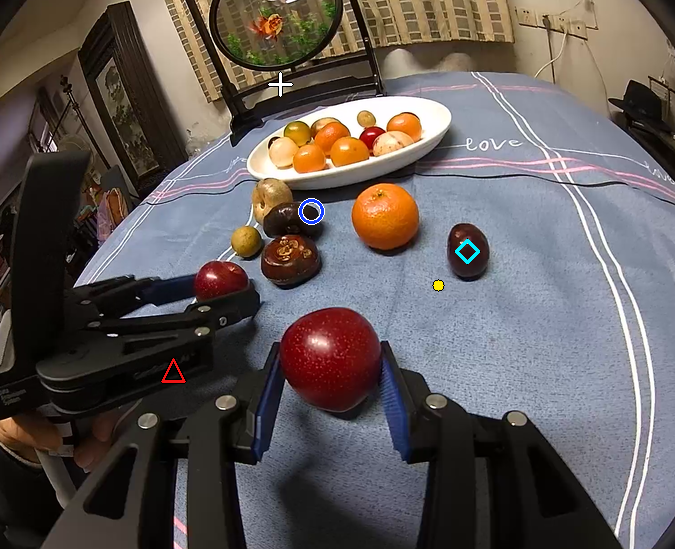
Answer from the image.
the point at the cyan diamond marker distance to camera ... 14.2 cm
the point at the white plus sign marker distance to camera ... 109.0 cm
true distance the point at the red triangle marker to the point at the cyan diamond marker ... 15.7 cm
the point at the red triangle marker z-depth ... 9.5 cm
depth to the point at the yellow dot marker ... 15.7 cm
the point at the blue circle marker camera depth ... 20.5 cm
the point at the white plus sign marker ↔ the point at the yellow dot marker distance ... 135.3 cm
